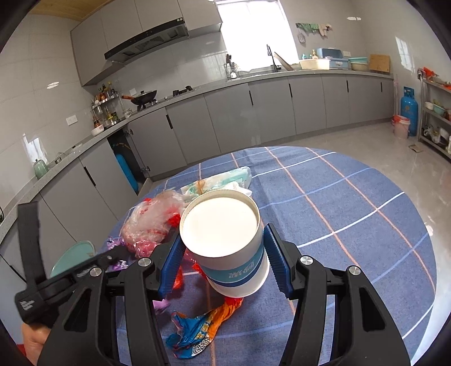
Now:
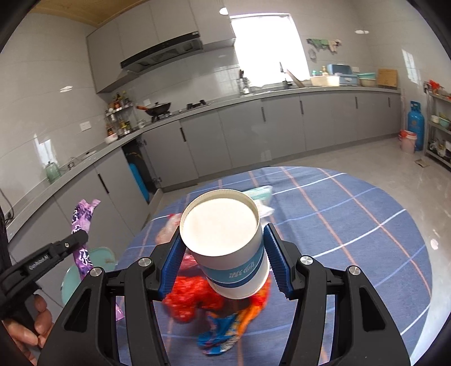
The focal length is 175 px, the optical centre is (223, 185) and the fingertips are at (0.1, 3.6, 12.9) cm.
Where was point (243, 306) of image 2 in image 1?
[216, 306]
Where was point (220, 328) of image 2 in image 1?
[188, 330]
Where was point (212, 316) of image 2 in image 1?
[179, 316]
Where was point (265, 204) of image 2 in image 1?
[243, 187]
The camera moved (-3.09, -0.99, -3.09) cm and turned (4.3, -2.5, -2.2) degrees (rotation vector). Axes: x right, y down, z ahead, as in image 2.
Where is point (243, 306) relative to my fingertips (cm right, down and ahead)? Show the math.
Same point in image 1: (216, 306)
Lens distortion: too large to triangulate
Depth by eye ≈ 18.6 cm
Right of the camera ≈ 2.7 cm
Down from the camera ≈ 15.9 cm
From the fingertips = (right, down, depth) - fingertips = (2.7, 15.9, 18.6) - (0.1, 3.6, 12.9) = (2.6, 12.3, 5.7) cm
Would the fingertips close on that exact spot? no
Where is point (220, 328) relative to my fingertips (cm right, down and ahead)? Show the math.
Same point in image 1: (188, 330)
Lens distortion: too large to triangulate
Depth by eye ≈ 14.2 cm
Right of the camera ≈ -0.3 cm
Down from the camera ≈ 15.7 cm
From the fingertips = (right, down, depth) - fingertips = (-0.3, 15.7, 14.2) - (0.1, 3.6, 12.9) = (-0.4, 12.1, 1.3) cm
Would the fingertips close on that exact spot? no
